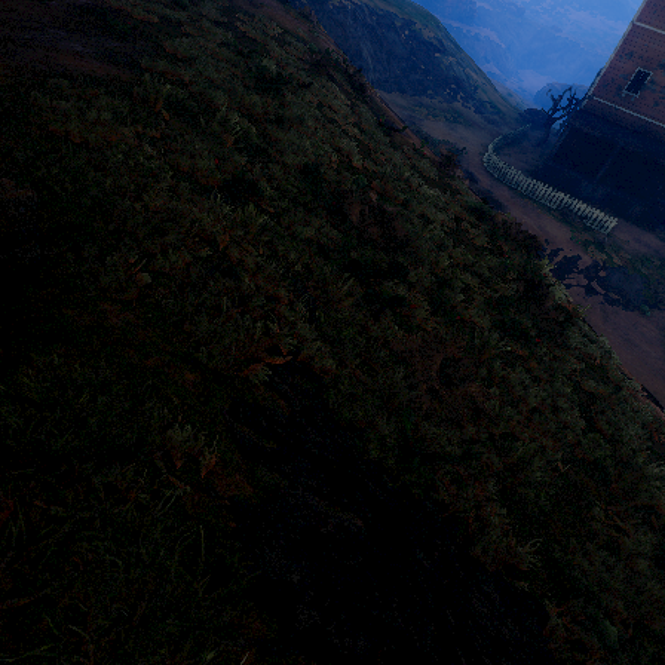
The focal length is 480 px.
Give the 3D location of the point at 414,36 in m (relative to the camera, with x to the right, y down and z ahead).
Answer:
(7.32, -26.42, 41.21)

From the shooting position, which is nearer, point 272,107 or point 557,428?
point 557,428

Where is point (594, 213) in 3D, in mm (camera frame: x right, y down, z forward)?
(15508, -7128, 28235)

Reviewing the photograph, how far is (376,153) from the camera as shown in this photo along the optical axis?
10345 mm

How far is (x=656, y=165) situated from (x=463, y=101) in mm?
18446

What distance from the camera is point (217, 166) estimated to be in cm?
535

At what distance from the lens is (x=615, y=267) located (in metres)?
24.0

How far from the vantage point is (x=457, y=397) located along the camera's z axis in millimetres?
4863

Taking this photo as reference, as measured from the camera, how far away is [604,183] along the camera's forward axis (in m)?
29.6

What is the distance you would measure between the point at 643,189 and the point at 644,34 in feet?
28.1

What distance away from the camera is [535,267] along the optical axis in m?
9.84

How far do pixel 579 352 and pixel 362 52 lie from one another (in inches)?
1378

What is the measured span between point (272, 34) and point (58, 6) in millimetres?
7049

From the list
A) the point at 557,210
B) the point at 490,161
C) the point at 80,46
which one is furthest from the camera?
the point at 490,161

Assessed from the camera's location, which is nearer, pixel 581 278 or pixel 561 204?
pixel 581 278

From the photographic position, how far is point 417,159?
11926 millimetres

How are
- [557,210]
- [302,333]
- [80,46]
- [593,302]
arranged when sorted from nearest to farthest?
[302,333] < [80,46] < [593,302] < [557,210]

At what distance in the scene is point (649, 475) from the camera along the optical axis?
6.50 meters

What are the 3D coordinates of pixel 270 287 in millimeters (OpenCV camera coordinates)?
(-555, -412, 4233)

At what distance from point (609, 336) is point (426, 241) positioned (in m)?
16.7

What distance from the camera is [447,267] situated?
785 centimetres

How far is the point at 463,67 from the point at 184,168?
49.3m

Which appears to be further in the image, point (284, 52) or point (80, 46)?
point (284, 52)
